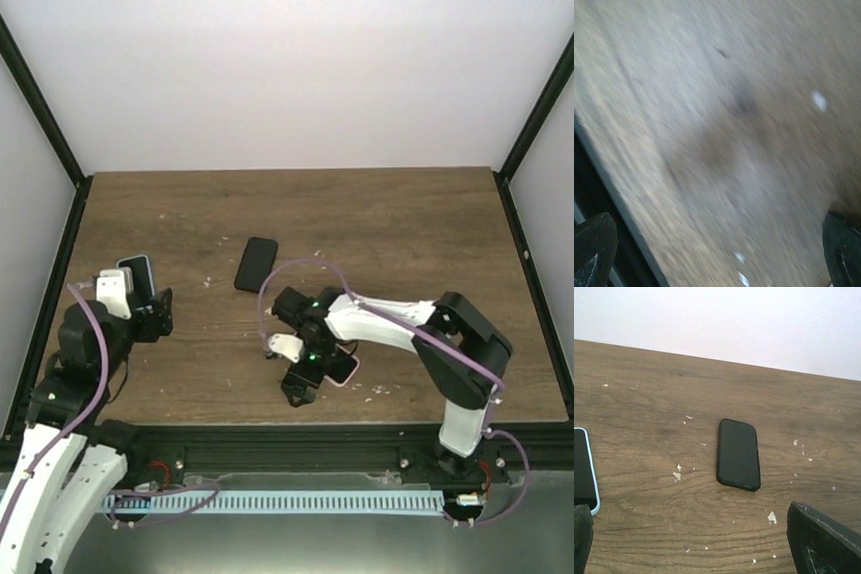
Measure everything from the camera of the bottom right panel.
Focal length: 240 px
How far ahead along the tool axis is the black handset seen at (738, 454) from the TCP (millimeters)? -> 297 millimeters.
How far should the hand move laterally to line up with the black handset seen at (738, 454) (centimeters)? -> Right 9.1 centimeters.
